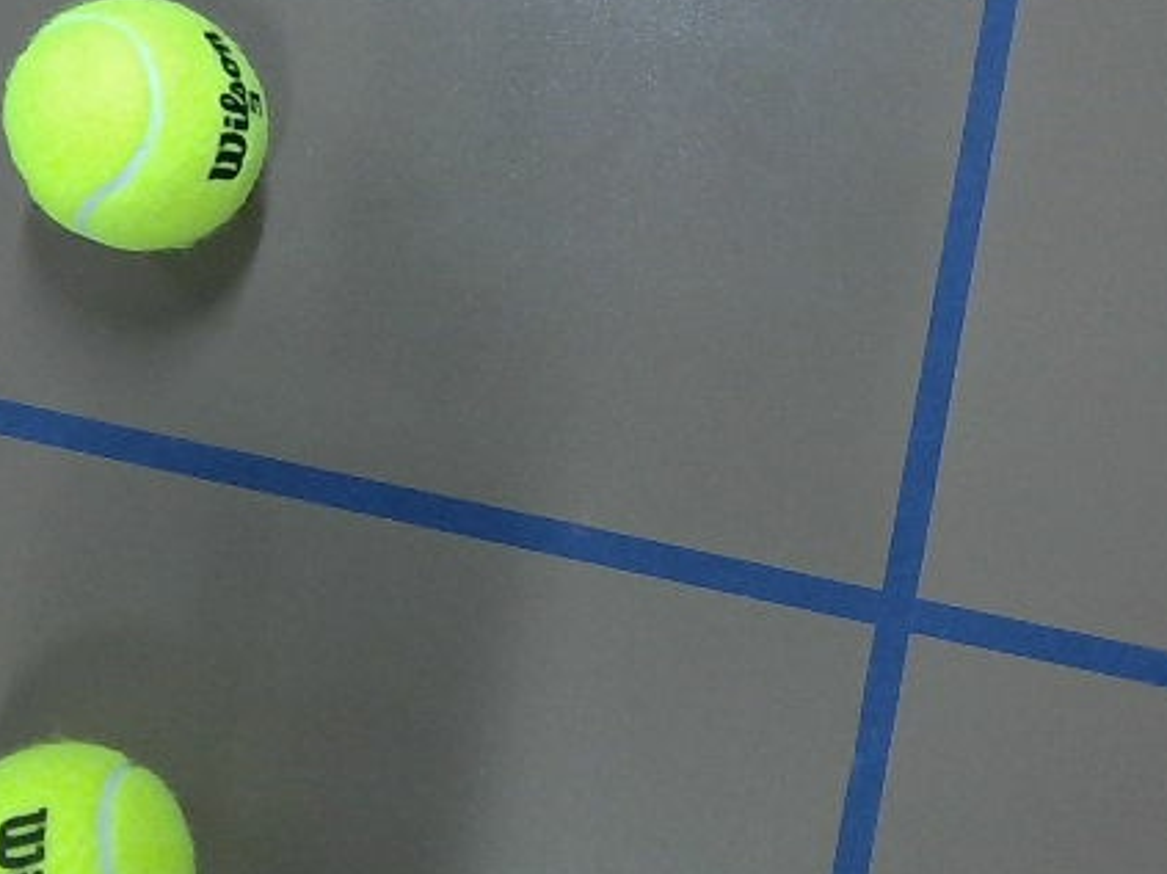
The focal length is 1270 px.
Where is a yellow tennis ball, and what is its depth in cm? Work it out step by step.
Pixel: (133, 111)
Edge pixels: (18, 63), (253, 180)
Size in pixels = √((253 - 18)² + (180 - 63)²) = 263 px
Actual size ≈ 6.6 cm
Distance from the camera = focal length × actual size / size in pixels = 1270 × 6.6 / 263 = 31.9 cm
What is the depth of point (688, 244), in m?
0.382
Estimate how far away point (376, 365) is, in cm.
37.5
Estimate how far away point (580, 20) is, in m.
0.392
